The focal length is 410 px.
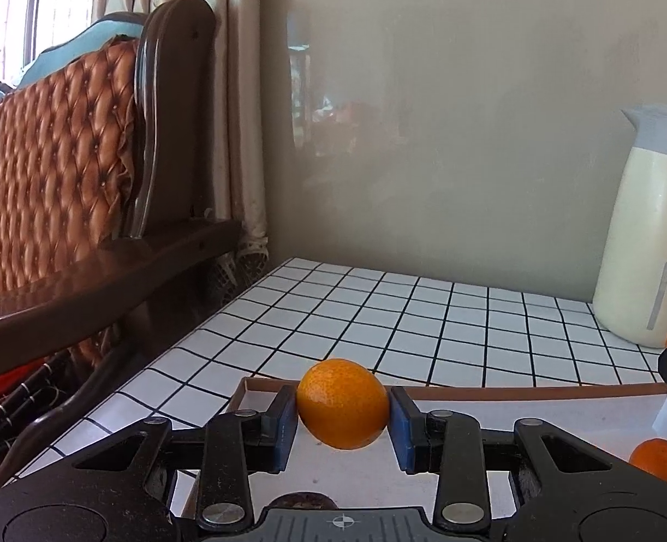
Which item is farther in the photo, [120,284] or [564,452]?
[120,284]

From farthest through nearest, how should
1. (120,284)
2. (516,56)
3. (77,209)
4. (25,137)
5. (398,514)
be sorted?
(25,137) > (77,209) > (516,56) > (120,284) > (398,514)

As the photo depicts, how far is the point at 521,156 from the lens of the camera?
18.98 inches

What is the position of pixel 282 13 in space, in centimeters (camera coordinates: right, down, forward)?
(-7.9, -39.1, 52.9)

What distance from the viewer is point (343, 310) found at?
0.450 metres

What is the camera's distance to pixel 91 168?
470 millimetres

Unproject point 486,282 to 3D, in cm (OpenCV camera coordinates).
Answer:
(21.5, 1.4, 55.0)

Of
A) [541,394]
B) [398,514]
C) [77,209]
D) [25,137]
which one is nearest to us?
[398,514]

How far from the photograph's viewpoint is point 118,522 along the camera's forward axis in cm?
5.1

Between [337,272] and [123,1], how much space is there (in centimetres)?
58.8

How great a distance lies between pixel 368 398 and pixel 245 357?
248mm

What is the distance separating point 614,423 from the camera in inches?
9.37

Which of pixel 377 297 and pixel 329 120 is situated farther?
pixel 329 120

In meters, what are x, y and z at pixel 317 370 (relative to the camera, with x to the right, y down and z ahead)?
(-0.006, 0.035, 0.143)

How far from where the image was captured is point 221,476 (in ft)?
0.229

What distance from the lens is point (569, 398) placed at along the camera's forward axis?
238mm

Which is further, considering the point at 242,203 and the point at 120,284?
the point at 242,203

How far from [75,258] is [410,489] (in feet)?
1.636

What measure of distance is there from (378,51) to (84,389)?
57.8 centimetres

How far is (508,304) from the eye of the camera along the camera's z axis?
0.467 metres

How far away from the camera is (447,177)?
0.529 metres

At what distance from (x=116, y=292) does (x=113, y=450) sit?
332mm

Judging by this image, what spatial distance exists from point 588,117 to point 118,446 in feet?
1.873
